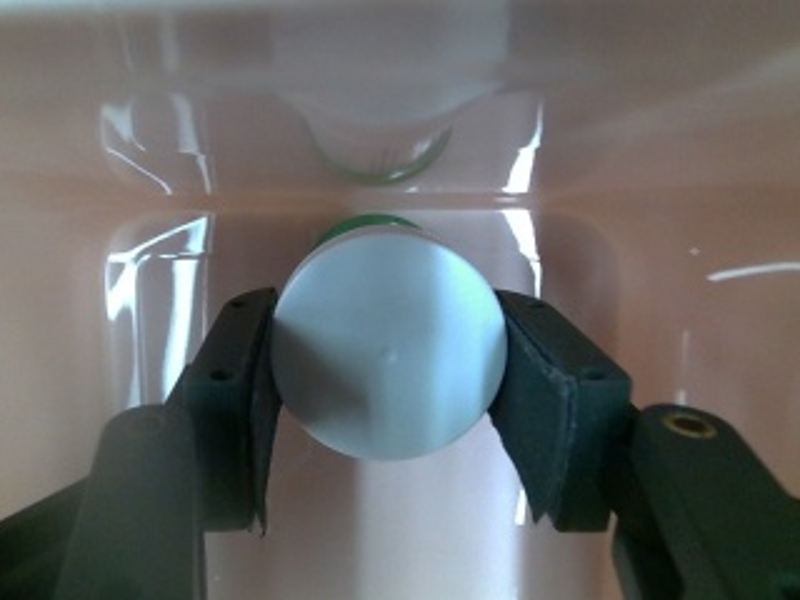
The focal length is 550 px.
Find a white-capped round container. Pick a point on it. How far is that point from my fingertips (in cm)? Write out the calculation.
Where the fingertips would meet: at (377, 331), depth ≈ 11.2 cm
White-capped round container: at (391, 363), depth ≈ 8.6 cm
Forward = object depth - fingertip depth = 8.6 - 11.2 = -2.6 cm
Right of the fingertips ≈ 0.0 cm
Down from the fingertips ≈ 0.4 cm
Total distance = sqrt(forward^2 + right^2 + down^2) = sqrt((-2.6)^2 + 0.0^2 + 0.4^2) = 2.6 cm
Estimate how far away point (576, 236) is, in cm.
14.7
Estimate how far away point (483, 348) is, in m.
0.086
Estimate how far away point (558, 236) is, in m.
0.147
